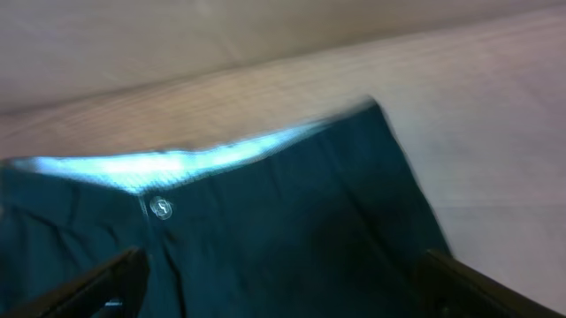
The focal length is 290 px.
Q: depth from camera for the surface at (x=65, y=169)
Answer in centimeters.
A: It's about 34.6 cm away.
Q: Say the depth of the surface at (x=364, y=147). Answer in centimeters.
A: Looks like 26.5 cm.
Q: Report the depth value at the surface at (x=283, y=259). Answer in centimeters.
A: Approximately 26.5 cm.
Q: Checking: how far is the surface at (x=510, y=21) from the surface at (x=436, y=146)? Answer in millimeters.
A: Around 131 mm, point to point.
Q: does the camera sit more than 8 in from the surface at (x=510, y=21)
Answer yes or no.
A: Yes.
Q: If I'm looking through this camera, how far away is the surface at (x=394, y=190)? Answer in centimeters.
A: Somewhere near 25.2 cm.
